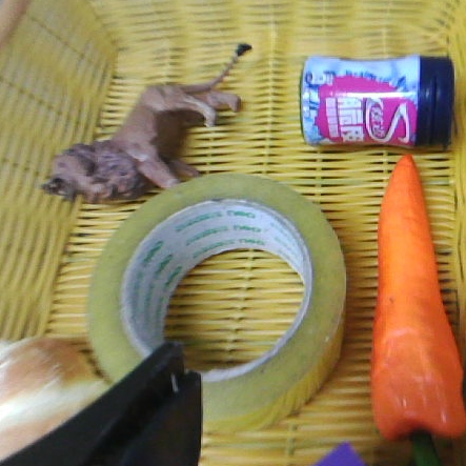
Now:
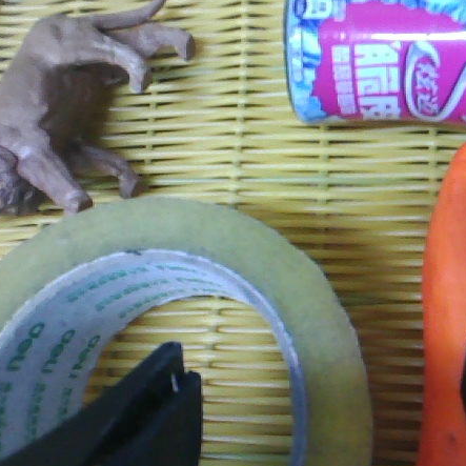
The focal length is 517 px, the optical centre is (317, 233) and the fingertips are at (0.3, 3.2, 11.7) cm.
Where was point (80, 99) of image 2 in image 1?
[171, 132]
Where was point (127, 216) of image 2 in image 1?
[213, 182]
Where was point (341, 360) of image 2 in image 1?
[330, 250]
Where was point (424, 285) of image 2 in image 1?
[376, 231]
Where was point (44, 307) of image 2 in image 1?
[165, 231]
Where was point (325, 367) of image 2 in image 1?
[321, 254]
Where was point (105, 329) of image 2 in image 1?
[185, 264]
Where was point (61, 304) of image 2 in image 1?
[172, 232]
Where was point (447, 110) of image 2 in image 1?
[389, 134]
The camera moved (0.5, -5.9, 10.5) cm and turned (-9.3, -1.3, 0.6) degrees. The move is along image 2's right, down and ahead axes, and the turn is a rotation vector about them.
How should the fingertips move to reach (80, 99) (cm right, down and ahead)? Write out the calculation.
Match in image 1: (171, 132)
Lens distortion: small
Corrected for the turn = (171, 132) rotated by (9.3, 1.3, -0.6) degrees = (176, 44)
Shift in x = 176 − 80 = 96 px
Pixels from centre = 176 − 317 = -141 px
Depth = (focal length × move right − pixels from centre × move ahead) / shift = (517 × 0.5 − (-141) × 10.5) / 96 = (258.5 − (-1480.5)) / 96 = 1739 / 96 = 18.1 cm
Right of the camera = (x − centre x) × depth / focal length = (80 − 317) × 18.1 / 517 = -8.3 cm
Down from the camera = (y − centre y) × depth / focal length = (99 − 233) × 18.1 / 517 = -4.7 cm
From the fingertips = (right, down, depth) − fingertips = (-8.3, -4.7, 18.1) − (0.3, 3.2, 11.7) = (-8.6, -7.9, 6.4) cm
If I closed now, would that point be between the fingertips? no
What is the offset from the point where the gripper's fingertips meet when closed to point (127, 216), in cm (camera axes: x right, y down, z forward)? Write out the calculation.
Match in image 1: (213, 182)
Lens distortion: small
Corrected for the turn = (213, 182) rotated by (9.3, 1.3, -0.6) degrees = (221, 97)
Shift in y = 97 − 216 = -119 px
Pixels from centre = 97 − 233 = -136 px
Depth = (focal length × move down − pixels from centre × move ahead) / shift = (517 × (-5.9) − (-136) × 10.5) / (-119) = (-3050.3 − (-1428)) / (-119) = -1622.3 / (-119) = 13.6 cm
Right of the camera = (x − centre x) × depth / focal length = (127 − 317) × 13.6 / 517 = -5.0 cm
Down from the camera = (y − centre y) × depth / focal length = (216 − 233) × 13.6 / 517 = -0.4 cm
From the fingertips = (right, down, depth) − fingertips = (-5.0, -0.4, 13.6) − (0.3, 3.2, 11.7) = (-5.3, -3.6, 1.9) cm
If I closed now, would that point be between the fingertips? no
